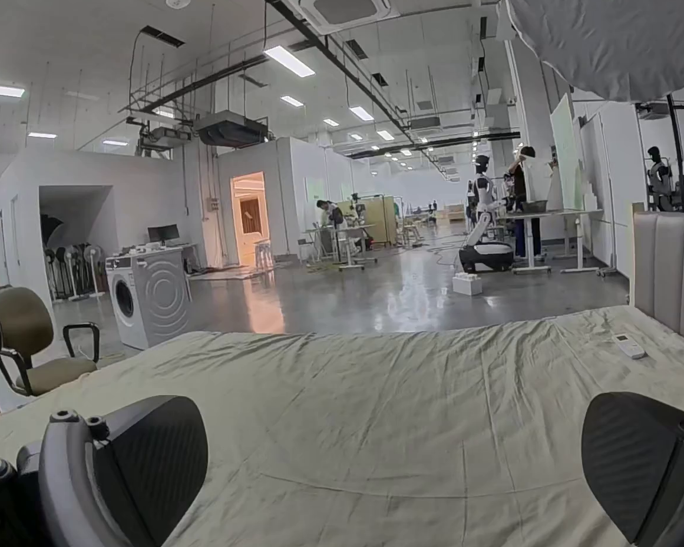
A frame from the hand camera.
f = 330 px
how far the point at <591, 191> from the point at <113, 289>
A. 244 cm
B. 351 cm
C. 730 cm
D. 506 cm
D
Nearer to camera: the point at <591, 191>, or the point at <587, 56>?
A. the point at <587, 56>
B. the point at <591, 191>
A
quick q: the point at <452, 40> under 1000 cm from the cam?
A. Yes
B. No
A
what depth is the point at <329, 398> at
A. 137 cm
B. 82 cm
B
